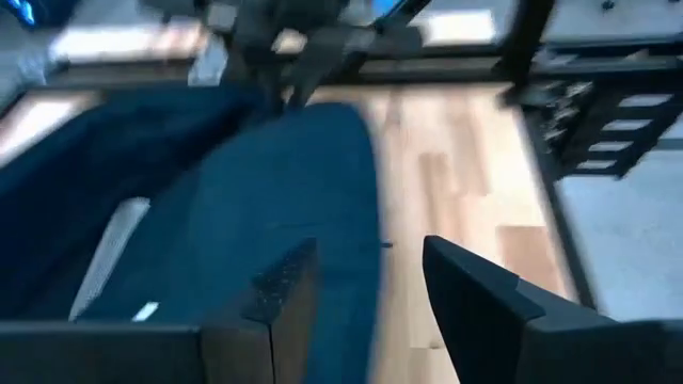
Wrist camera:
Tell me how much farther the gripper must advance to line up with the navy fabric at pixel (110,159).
20.3 centimeters

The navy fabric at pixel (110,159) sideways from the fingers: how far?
left: 22.1 centimeters

